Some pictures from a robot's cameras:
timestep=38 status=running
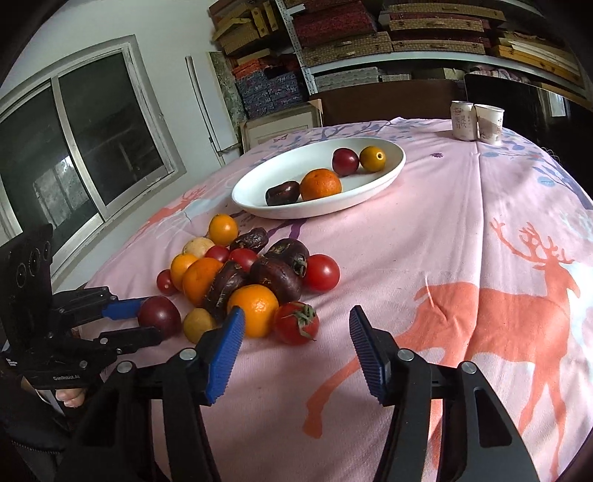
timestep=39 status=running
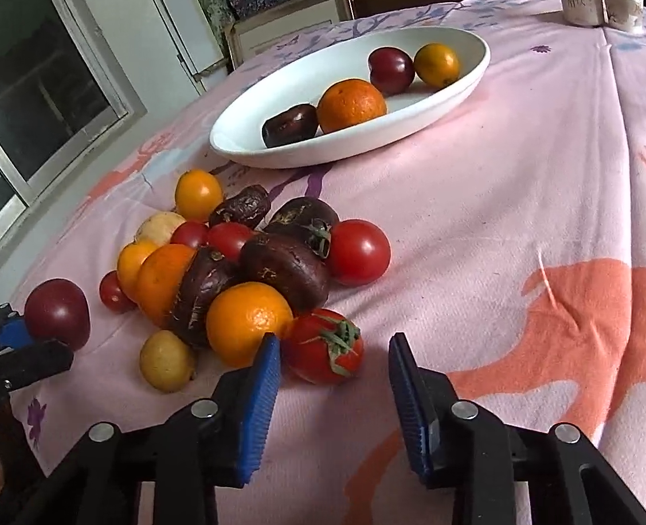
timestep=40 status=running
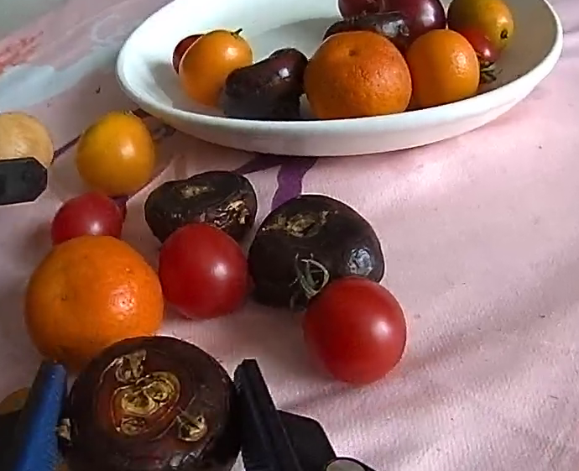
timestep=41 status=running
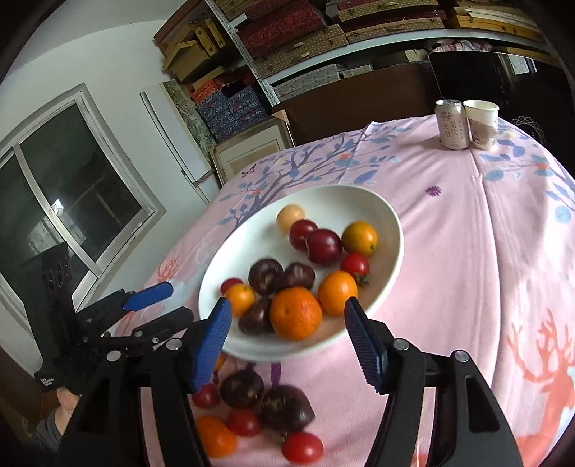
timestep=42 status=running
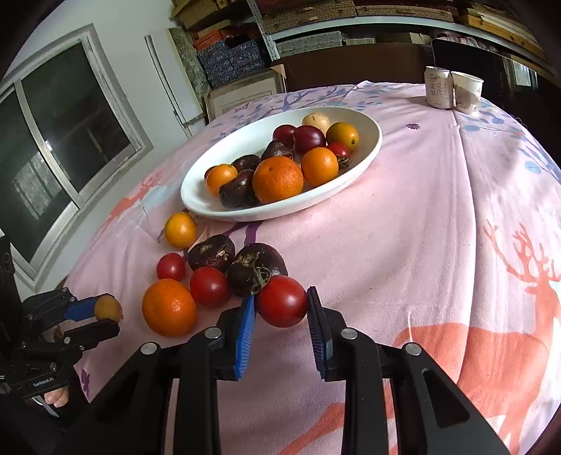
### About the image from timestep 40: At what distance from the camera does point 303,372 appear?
The camera is 15.3 centimetres from point 303,372.

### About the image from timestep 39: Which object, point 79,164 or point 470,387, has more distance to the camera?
That would be point 79,164.

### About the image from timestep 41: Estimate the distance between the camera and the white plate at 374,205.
Roughly 24.5 centimetres.

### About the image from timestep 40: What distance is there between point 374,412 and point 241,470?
Just about 4.0 centimetres.

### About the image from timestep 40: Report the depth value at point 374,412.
I'd estimate 13.9 centimetres.

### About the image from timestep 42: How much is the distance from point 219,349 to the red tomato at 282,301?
approx 4.5 centimetres

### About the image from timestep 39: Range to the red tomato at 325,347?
That's 11.6 centimetres.

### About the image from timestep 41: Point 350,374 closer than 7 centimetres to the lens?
No.

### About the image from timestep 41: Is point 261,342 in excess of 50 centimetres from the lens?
No.

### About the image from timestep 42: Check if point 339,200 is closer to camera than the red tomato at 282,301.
No.

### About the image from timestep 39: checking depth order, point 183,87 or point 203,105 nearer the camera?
Point 203,105, I think.

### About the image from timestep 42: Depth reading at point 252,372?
Its depth is about 11.3 centimetres.

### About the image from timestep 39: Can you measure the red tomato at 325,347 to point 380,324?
Somewhere around 3.1 centimetres.

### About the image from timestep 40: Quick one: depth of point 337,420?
It's 13.8 centimetres away.

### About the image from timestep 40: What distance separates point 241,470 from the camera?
It's about 12.8 centimetres away.

